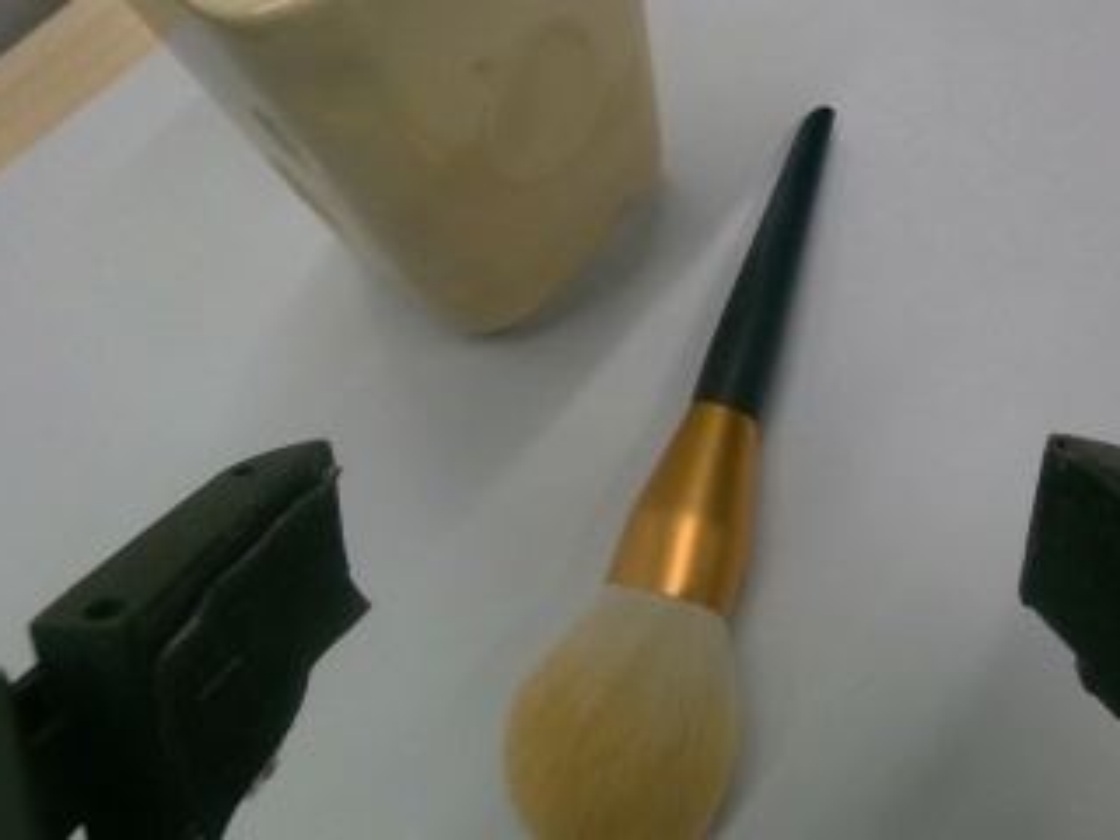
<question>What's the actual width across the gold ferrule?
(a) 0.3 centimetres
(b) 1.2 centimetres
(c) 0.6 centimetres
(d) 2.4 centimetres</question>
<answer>d</answer>
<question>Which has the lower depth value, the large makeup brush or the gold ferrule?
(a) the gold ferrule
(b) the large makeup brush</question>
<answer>b</answer>
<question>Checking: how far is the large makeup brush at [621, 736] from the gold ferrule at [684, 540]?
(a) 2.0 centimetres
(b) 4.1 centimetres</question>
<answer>b</answer>
